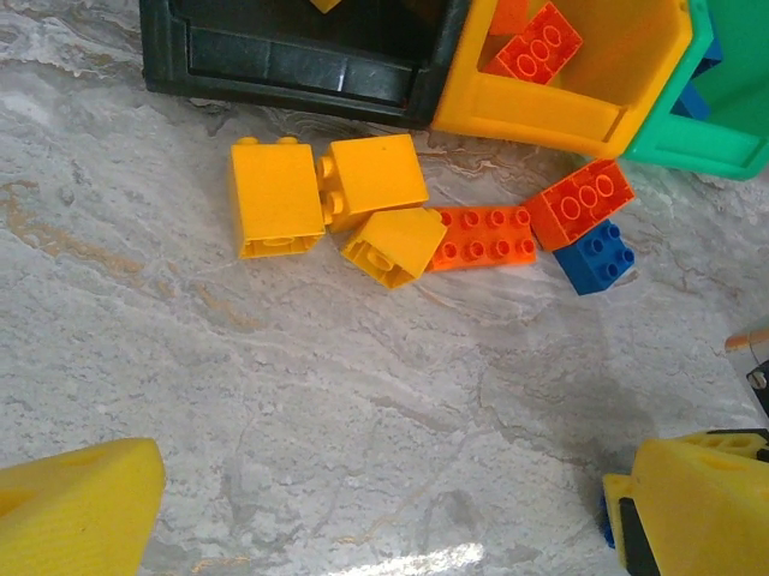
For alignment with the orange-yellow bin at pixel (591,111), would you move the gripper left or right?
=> right
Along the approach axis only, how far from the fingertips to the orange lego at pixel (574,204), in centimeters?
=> 18.5
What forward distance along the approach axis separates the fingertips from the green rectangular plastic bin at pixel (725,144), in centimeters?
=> 23.0
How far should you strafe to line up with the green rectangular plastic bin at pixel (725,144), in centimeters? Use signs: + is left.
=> -20.2
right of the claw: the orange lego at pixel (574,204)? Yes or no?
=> Yes
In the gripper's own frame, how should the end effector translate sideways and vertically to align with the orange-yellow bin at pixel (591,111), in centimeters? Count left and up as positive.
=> (-10.1, 5.0)
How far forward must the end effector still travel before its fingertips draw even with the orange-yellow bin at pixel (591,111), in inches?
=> 7.6
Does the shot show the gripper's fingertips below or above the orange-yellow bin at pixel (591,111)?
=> Below
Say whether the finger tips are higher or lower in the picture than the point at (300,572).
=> Higher
